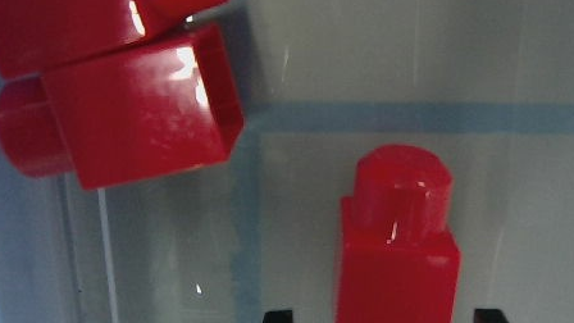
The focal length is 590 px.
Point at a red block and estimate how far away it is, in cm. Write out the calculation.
Location: (395, 263)
Edges: (341, 254), (460, 261)
Size in pixels = sqrt((460 - 341)^2 + (261 - 254)^2) = 119 px
True size ≈ 3.0 cm
Distance from the camera = focal length * true size / size in pixels = 590 * 3.0 / 119 = 14.9 cm
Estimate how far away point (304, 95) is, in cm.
17.2
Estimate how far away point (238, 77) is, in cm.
17.0
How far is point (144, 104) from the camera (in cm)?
13.2
